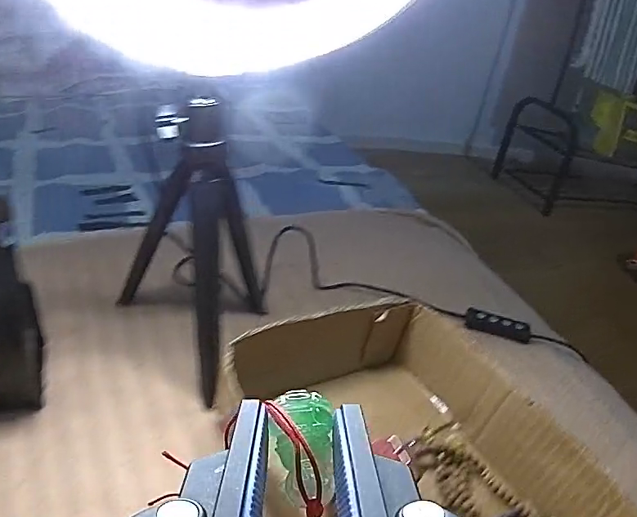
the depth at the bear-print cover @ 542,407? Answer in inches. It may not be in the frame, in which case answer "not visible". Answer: not visible
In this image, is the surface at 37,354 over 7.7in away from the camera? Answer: Yes
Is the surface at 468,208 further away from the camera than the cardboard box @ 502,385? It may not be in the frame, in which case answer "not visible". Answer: Yes
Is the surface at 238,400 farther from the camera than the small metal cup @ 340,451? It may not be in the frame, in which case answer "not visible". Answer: not visible
